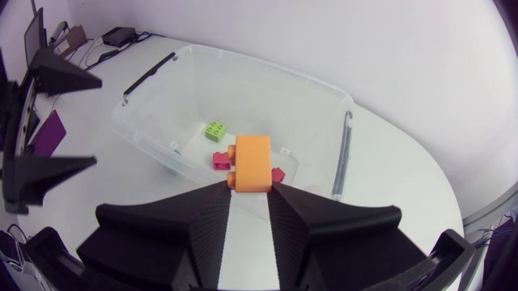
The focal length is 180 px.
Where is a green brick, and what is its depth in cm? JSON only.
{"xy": [214, 132], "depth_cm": 36.0}
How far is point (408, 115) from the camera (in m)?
0.409
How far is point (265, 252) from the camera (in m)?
0.260
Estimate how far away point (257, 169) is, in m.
0.099
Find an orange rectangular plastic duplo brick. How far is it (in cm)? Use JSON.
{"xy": [251, 179], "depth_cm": 9.7}
